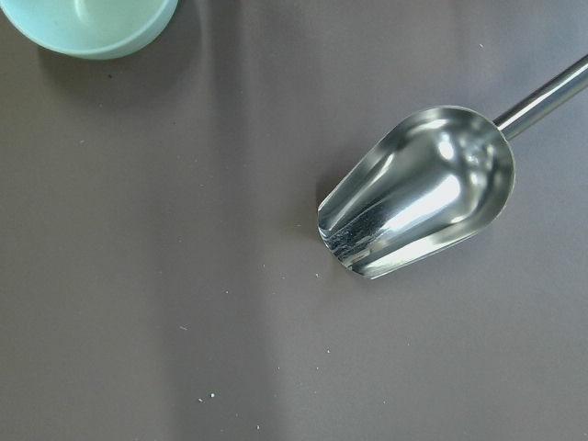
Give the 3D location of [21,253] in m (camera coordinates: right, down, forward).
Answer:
(-0.228, 0.028, 0.353)

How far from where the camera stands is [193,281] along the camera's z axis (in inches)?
13.72

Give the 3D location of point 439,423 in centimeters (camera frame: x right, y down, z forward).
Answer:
(11.7, 16.5, 34.3)

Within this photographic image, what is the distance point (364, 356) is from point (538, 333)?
14.0 centimetres

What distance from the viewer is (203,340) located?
1.146 ft

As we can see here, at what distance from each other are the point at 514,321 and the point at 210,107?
0.299m

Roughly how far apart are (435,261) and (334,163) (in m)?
0.112

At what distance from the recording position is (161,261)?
349mm

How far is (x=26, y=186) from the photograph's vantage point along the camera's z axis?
352mm

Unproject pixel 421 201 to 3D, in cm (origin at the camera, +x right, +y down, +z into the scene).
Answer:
(9.4, -1.3, 31.7)

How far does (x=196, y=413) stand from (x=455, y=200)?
268 millimetres

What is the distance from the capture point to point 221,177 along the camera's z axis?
34.6cm

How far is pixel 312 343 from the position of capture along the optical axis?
13.62 inches

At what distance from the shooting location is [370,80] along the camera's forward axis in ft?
1.112

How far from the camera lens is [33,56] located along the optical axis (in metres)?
0.349

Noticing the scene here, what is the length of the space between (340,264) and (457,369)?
4.98 inches

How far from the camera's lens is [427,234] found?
31.6 cm

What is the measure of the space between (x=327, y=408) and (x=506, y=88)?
29.4 cm
